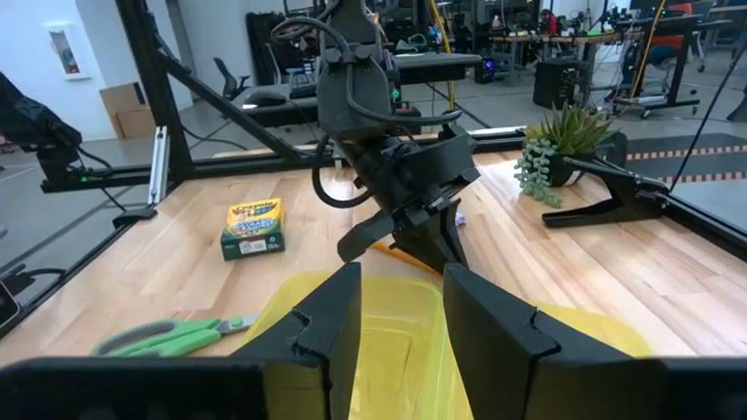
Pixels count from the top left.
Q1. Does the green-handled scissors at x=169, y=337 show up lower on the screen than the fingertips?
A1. Yes.

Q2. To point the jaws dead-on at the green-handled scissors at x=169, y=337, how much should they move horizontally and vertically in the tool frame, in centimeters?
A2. Go 19cm left and 16cm down.

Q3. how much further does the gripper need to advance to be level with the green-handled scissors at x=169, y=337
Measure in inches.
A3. Approximately 7in.

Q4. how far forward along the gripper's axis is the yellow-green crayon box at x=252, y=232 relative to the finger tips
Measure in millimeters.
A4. The yellow-green crayon box at x=252, y=232 is 312mm ahead.

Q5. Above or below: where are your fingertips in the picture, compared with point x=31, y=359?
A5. In the picture, the fingertips are above point x=31, y=359.

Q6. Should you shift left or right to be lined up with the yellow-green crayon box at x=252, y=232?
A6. Left, that's it.

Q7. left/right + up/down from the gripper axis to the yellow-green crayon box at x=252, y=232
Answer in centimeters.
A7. Shift 15cm left and 12cm down.

